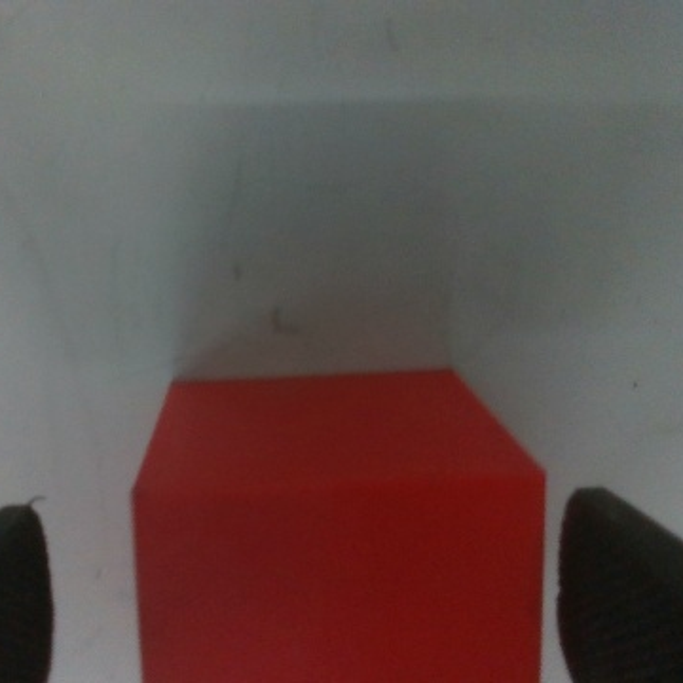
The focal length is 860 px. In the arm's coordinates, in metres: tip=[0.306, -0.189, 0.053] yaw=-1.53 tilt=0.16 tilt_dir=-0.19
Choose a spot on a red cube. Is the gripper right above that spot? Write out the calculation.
Red cube: at (338, 522)
Going straight down, the gripper lands at: (313, 552)
Gap right in the image: about 0.002 m
Gap up in the image: about 0.009 m
Image right, in the arm's axes = (cos(yaw), sin(yaw)) = (cos(-1.53), sin(-1.53)) = (0.041, -0.999)
Image up, in the arm's axes = (-sin(yaw), cos(yaw)) = (0.999, 0.041)
Move = gap right * image right + gap up * image up = 0.002 * (0.041, -0.999) + 0.009 * (0.999, 0.041) = (0.009, -0.002) m
Target = tip + move = (0.306, -0.189) + (0.009, -0.002) = (0.315, -0.191) m
Length of the move = sqrt(0.009^2 + (-0.002)^2) = 0.009 m
Lined up (within 0.02 m)? 0.009 < 0.02, so yes
